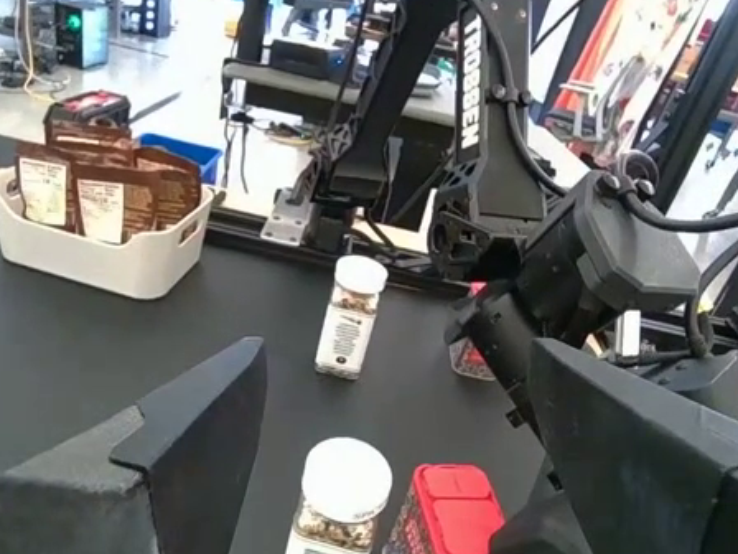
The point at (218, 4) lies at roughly 5158 mm from the camera.
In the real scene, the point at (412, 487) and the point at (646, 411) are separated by 266 mm, point to point.
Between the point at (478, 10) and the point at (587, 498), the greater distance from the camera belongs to the point at (478, 10).
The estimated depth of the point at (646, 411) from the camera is 74 mm.
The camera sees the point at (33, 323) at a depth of 458 mm.
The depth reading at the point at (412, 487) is 317 mm.
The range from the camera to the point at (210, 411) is 75 mm.
